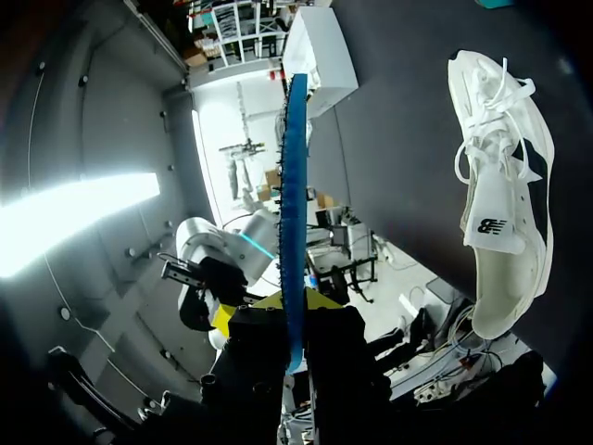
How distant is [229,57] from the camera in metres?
3.39

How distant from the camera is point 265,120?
397.4 cm

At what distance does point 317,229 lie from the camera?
92.14 inches

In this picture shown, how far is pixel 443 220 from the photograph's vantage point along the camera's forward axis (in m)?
0.26

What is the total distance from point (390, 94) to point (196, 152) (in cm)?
483.9

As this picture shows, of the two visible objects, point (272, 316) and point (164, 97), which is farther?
point (164, 97)

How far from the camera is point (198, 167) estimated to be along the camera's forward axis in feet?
13.87

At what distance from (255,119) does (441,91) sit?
4.16 m

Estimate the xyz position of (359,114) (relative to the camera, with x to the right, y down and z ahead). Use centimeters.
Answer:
(15.8, -26.5, 43.3)

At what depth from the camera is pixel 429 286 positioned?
2.830 feet

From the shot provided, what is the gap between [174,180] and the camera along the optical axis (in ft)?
13.15

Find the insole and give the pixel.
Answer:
(295, 185)

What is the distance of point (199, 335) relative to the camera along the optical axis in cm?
340.5

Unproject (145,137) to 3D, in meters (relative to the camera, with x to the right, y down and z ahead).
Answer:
(-3.055, -1.629, 2.817)

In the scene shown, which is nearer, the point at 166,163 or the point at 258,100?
the point at 166,163

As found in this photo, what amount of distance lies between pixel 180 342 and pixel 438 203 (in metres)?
4.09

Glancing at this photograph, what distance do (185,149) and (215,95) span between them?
156.4cm

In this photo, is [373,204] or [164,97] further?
[164,97]
